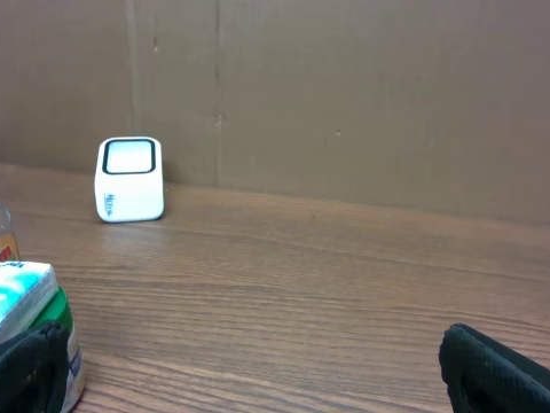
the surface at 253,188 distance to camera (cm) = 64.2
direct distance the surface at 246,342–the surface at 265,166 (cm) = 34.4
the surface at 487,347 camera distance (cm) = 7.8
